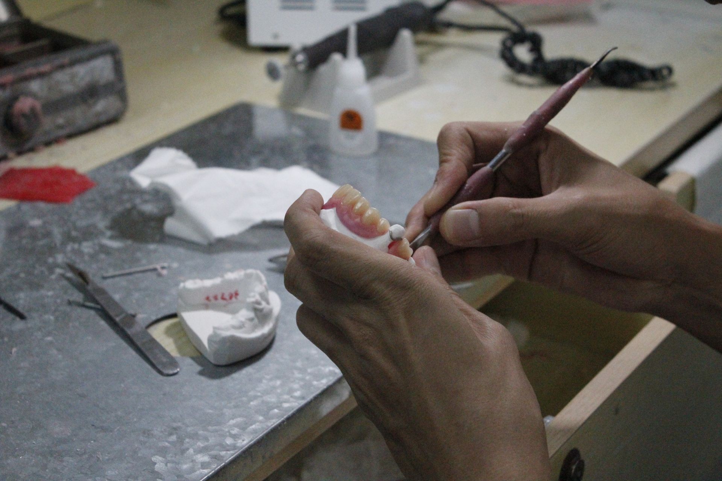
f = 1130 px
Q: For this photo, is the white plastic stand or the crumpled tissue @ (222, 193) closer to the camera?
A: crumpled tissue
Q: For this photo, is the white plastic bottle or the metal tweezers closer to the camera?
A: metal tweezers
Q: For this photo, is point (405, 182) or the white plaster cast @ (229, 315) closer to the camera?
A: white plaster cast @ (229, 315)
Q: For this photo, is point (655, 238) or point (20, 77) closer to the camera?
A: point (655, 238)
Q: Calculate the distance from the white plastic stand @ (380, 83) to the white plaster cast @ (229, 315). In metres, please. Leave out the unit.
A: 0.432
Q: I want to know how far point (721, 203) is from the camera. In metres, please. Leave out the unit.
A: 1.043
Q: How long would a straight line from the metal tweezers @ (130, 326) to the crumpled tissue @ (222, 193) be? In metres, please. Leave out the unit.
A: 0.156
